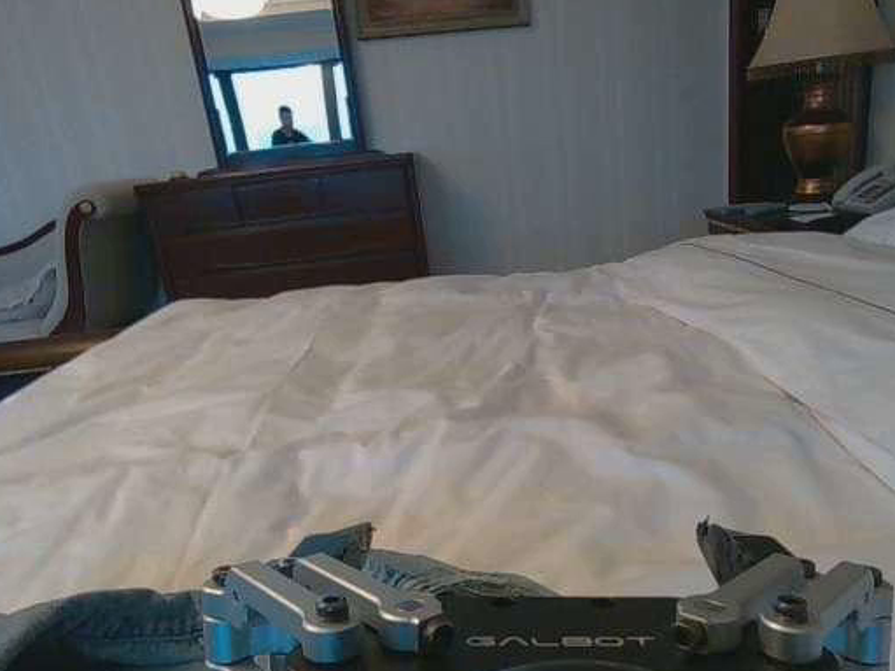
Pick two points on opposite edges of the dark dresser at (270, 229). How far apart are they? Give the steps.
Physical size ≈ 113.1 cm
Edge pixels: (154, 244), (420, 212)
Size in the image = √((420 - 154)² + (244 - 212)²) = 268 px
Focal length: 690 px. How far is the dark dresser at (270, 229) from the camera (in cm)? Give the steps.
Depth = focal length · physical size / size in the image = 690 · 113.1 / 268 = 291.2 cm
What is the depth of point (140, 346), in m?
1.207
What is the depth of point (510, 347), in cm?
104.8
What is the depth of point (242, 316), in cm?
135.0
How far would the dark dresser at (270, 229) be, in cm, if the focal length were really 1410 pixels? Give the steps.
Depth = focal length · physical size / size in the image = 1410 · 113.1 / 268 = 595.0 cm
